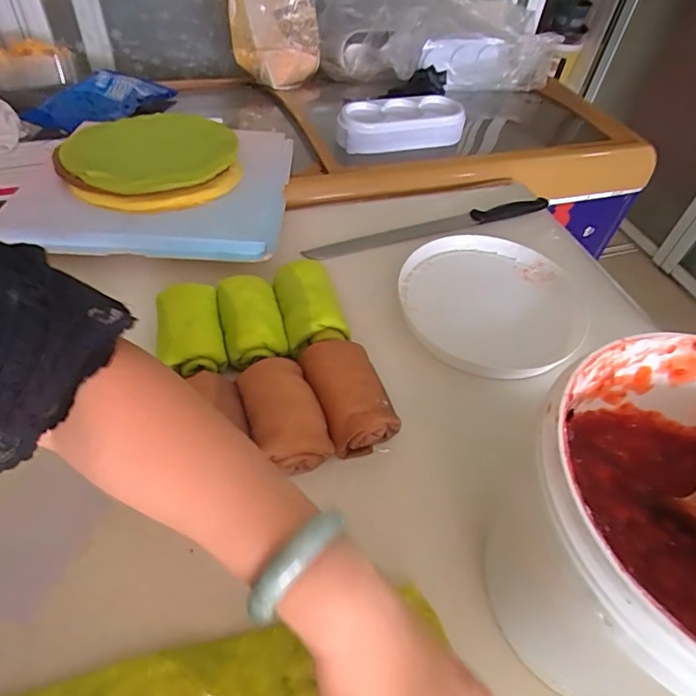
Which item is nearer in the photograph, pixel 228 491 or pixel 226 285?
pixel 228 491

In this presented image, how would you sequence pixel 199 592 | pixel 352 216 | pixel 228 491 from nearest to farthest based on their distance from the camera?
pixel 228 491, pixel 199 592, pixel 352 216

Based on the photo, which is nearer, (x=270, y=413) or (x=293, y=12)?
(x=270, y=413)

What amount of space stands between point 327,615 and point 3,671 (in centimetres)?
26.4

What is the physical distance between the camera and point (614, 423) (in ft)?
1.222

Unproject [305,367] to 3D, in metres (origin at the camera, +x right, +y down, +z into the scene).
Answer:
(-0.040, 0.018, 0.463)

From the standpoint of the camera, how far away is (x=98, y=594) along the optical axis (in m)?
0.377

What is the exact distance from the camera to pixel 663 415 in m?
0.374

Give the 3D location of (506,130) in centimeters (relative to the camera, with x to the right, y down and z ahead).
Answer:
(34.8, -47.7, 109.6)

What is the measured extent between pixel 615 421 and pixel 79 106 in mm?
878

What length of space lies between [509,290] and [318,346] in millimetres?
289

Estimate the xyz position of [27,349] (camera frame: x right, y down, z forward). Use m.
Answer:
(-0.156, 0.001, 0.244)

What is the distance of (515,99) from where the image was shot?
112.3 centimetres

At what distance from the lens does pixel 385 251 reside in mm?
655

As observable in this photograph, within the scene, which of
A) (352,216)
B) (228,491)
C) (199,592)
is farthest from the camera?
(352,216)

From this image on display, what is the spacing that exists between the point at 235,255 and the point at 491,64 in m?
0.806

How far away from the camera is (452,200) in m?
0.748

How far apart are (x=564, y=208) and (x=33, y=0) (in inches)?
42.31

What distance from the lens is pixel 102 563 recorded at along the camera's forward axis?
386 millimetres

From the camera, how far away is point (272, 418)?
16.36 inches

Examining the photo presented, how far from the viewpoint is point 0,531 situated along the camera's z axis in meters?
0.381

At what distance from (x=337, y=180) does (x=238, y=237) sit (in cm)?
24.0

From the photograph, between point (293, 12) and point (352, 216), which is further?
point (293, 12)
